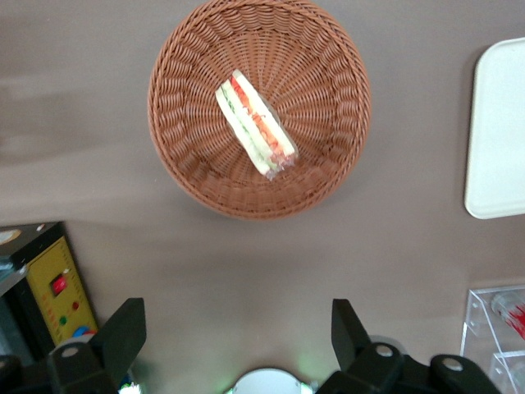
gripper lateral delta to the round reddish-brown woven wicker basket located at (328, 164) ... 10.7 cm to the right
required vertical TCP shift to the round reddish-brown woven wicker basket located at (328, 164), wrist frame ... 5.5 cm up
gripper advance needed to reach the round reddish-brown woven wicker basket located at (328, 164) ... 31.3 cm
